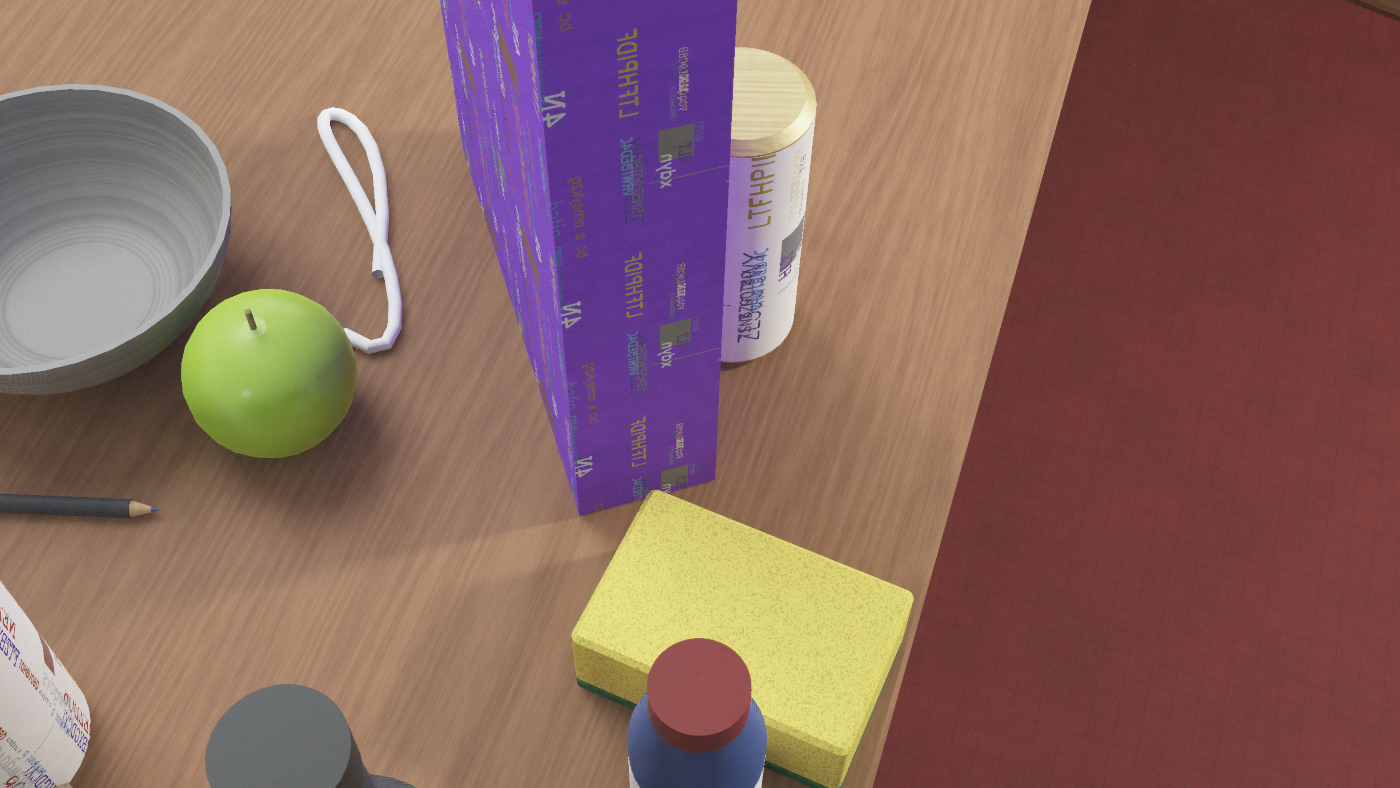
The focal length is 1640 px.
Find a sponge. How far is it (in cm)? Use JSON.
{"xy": [758, 607], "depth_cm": 57.1}
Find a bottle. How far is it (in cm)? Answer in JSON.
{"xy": [697, 721], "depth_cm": 46.1}
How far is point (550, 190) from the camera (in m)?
0.476
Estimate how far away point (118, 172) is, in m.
0.703
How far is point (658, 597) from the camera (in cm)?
57.2
